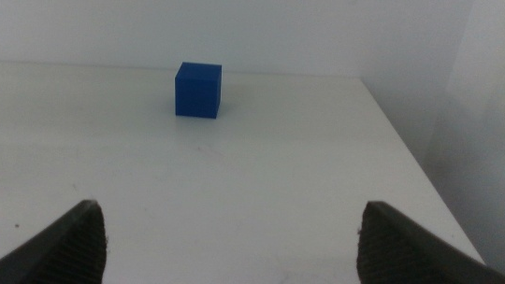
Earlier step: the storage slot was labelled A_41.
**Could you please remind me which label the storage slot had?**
A_41

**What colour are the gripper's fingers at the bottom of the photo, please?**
Black or very dark

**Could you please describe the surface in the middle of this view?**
It is a plain, pale, flat surface with a few tiny dark specks.

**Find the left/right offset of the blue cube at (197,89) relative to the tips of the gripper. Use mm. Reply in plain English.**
The off-center distance of the blue cube at (197,89) from the gripper centerline is 25 mm to the left.

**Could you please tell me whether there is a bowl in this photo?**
No, there isn't.

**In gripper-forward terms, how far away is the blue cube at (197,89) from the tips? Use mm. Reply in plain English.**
The along-axis distance from the fingertips to the blue cube at (197,89) works out to 368 mm.

